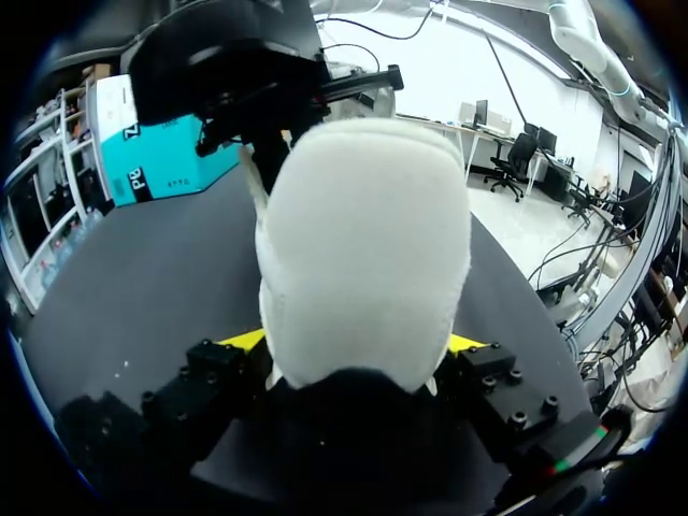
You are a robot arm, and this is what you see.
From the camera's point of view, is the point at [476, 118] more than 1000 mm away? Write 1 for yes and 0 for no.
1

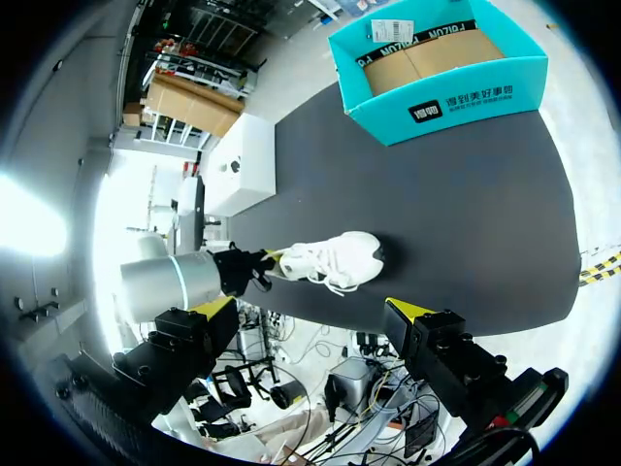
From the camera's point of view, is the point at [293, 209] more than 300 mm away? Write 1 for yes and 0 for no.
1

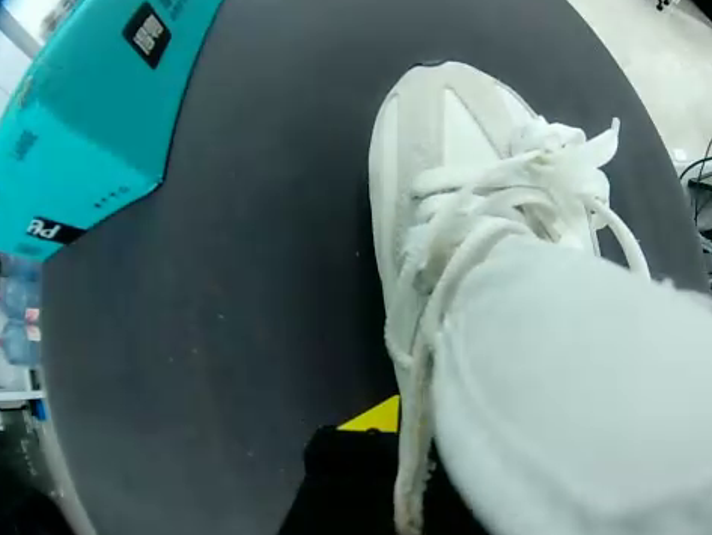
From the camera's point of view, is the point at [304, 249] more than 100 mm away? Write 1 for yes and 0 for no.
1

